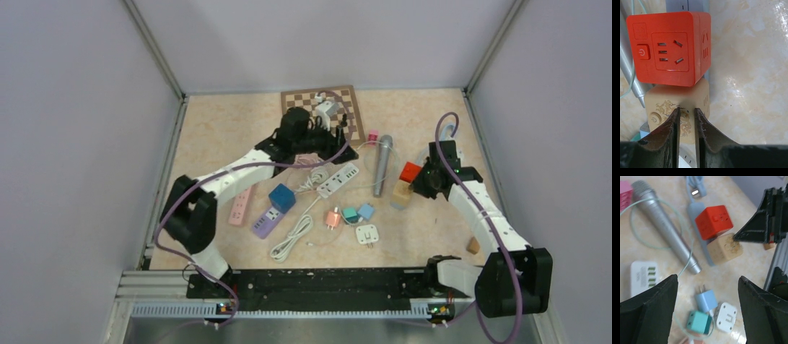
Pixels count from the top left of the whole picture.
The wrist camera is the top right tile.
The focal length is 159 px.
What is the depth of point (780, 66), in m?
0.19
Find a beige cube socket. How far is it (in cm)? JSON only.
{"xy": [659, 106], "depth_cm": 15.8}
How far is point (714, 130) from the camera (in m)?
0.09
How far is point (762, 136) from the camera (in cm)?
23.3
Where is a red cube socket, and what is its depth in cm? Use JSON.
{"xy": [668, 53], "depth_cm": 13.3}
